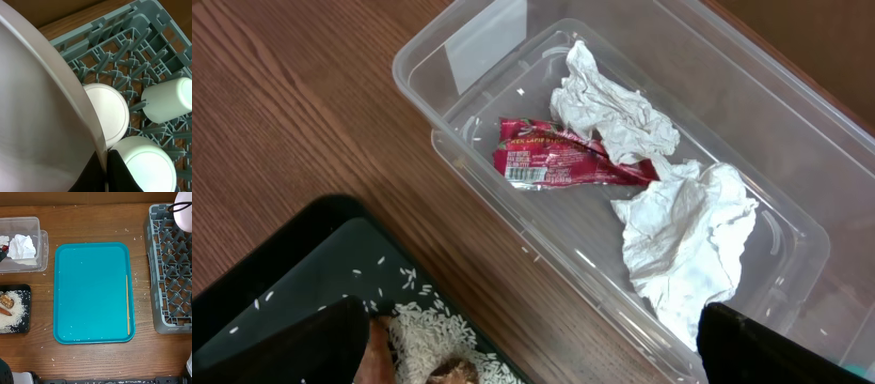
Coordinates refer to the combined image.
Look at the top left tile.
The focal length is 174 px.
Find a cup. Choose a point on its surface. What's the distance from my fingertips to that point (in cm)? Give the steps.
Where the fingertips would meet: pixel (105, 158), depth: about 9.5 cm
Cup: pixel (174, 98), depth: about 27.8 cm
Ahead = object depth - fingertip depth = 27.8 - 9.5 = 18.3 cm
Right of the fingertips: about 11.1 cm
Down from the fingertips: about -2.9 cm
Total distance = sqrt(ahead^2 + right^2 + down^2) = sqrt(18.3^2 + 11.1^2 + (-2.9)^2) = 21.6 cm
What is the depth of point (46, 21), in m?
0.378
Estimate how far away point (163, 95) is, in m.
0.293
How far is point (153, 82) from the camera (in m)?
0.399
